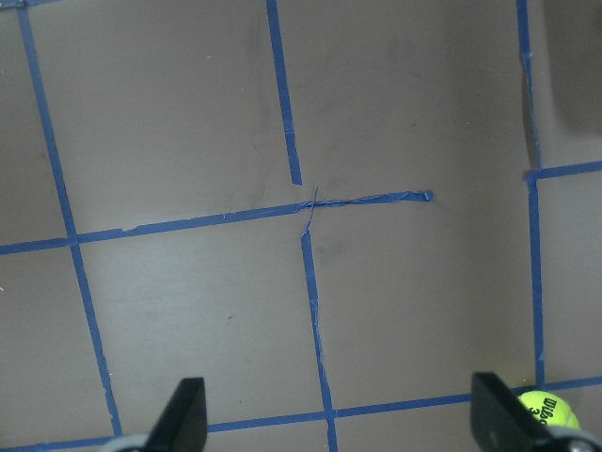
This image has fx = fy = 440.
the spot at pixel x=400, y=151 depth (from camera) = 44.6 cm
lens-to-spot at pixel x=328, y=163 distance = 45.0 cm
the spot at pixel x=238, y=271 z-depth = 47.2 cm
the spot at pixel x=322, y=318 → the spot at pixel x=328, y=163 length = 16.9 cm
